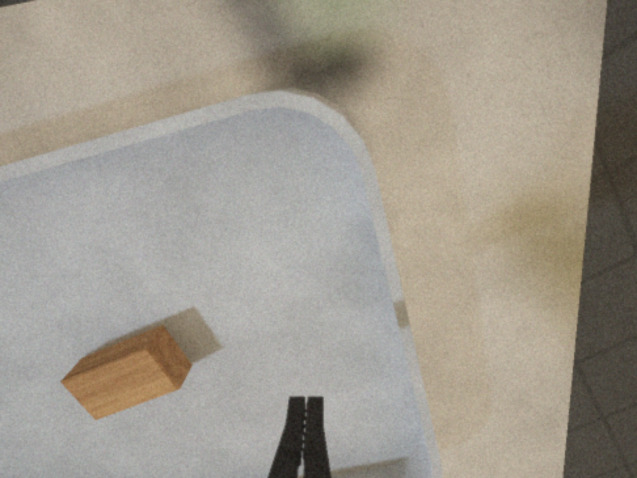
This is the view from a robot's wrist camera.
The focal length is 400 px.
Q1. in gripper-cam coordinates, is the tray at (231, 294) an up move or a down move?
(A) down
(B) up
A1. (B) up

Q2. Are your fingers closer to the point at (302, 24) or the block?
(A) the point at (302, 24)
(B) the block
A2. (B) the block

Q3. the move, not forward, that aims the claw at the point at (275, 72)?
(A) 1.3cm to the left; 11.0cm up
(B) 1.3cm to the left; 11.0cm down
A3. (A) 1.3cm to the left; 11.0cm up

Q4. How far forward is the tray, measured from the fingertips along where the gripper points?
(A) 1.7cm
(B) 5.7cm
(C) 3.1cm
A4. (B) 5.7cm

